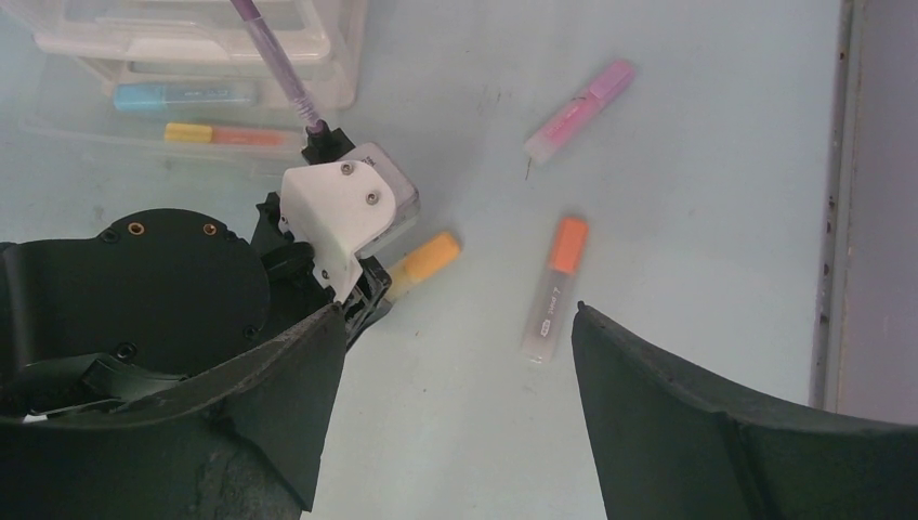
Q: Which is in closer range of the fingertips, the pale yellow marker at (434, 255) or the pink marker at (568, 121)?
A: the pale yellow marker
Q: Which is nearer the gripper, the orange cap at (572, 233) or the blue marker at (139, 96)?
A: the orange cap
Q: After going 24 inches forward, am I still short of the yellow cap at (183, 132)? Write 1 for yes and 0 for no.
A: 0
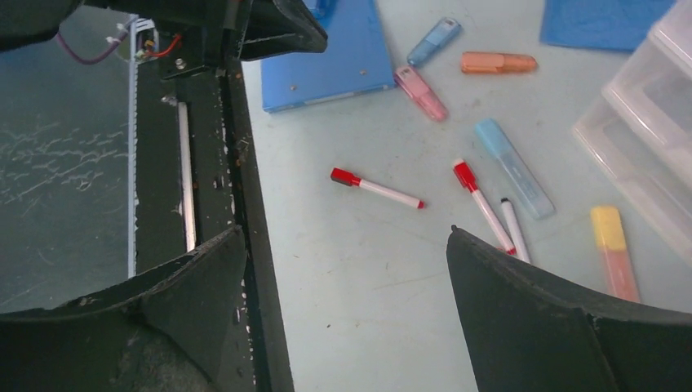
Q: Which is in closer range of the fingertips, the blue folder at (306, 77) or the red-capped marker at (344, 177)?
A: the red-capped marker
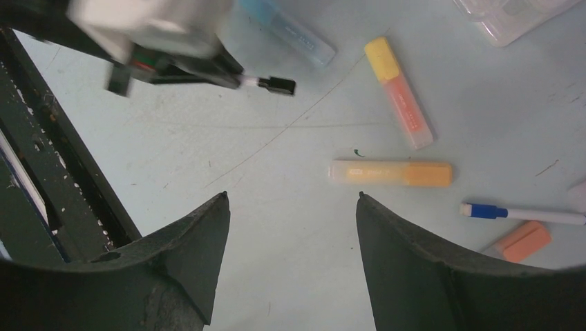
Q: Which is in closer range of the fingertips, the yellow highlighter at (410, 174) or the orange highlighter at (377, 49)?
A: the yellow highlighter
